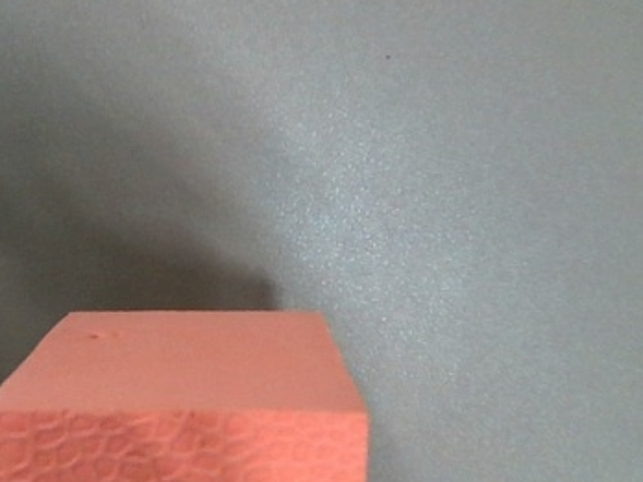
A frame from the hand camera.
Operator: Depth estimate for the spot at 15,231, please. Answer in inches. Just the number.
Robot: 6.9
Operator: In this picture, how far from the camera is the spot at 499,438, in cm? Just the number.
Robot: 20.2
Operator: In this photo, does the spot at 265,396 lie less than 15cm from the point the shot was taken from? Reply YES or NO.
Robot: YES
